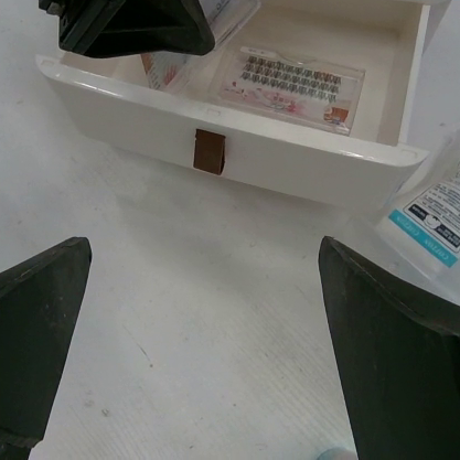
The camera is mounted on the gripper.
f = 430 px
[request] How big is the sideways gap from the hand to the packet at [459, 206], and which way in cm? Roughly is fine. Leave out the unit. Count right as positive.
[reply] 20
[request] Tell me how much farther the gripper must advance to line up with the packet at [459, 206]. Give it in cm. Roughly is fine. Leave out the unit.
[reply] 13
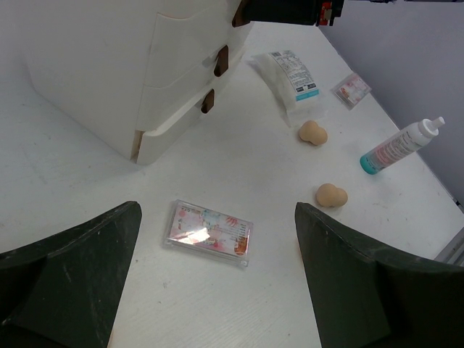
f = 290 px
[request] How big is the sideways gap from the hand to the case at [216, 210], and which way in cm? Roughly is fine. Leave out the unit. Use signs: + is right.
[reply] -1
[request] Tell me how much farther the gripper must advance to line up with the case. Give it in cm. Roughly is fine. Leave out the unit.
[reply] 14
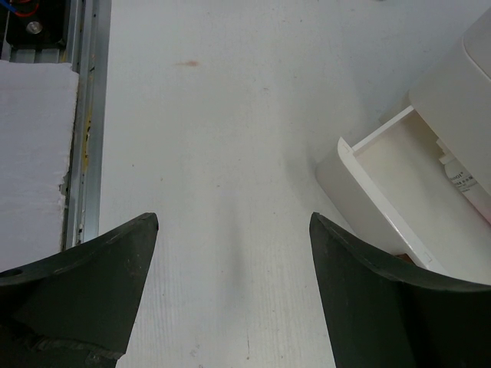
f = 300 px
[request] How big is the sideways gap from the hand to the open bottom drawer at [368, 192], and which way in cm? Roughly is fine. Leave out the unit. Positive means right.
[reply] 12
[request] Tell me how much farther the gripper must advance to line up with the open bottom drawer at [368, 192]. Give it in cm. Roughly is fine. Leave out the unit.
[reply] 9
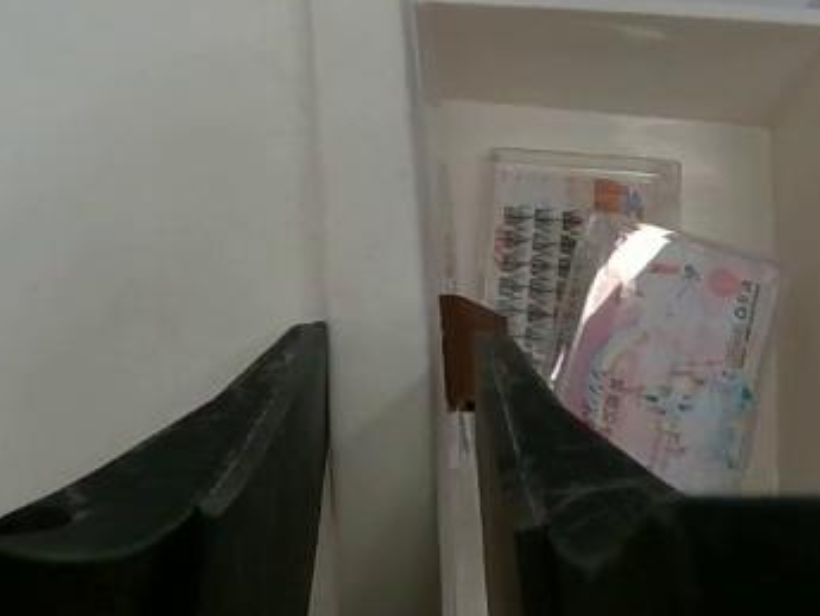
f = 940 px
[request] How big is the sideways gap from the hand to the big cream box at [5, 98], and which way in cm? Roughly is fine. Leave out the unit. Positive means right.
[reply] -7
[request] Tell me how much farther the gripper must advance to line up with the big cream box at [5, 98]. Give it in cm. Roughly is fine. Leave out the unit.
[reply] 5
